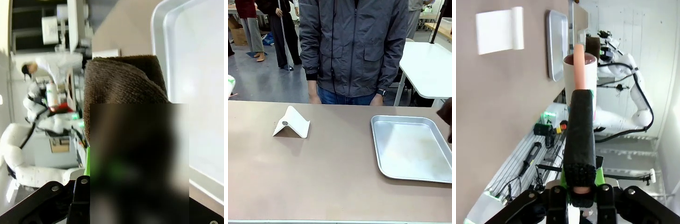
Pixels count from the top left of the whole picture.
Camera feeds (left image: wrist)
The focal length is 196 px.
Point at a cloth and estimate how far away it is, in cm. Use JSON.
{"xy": [122, 81], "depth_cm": 13.5}
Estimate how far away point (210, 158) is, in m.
0.296
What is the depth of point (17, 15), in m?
5.844
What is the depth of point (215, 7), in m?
0.249
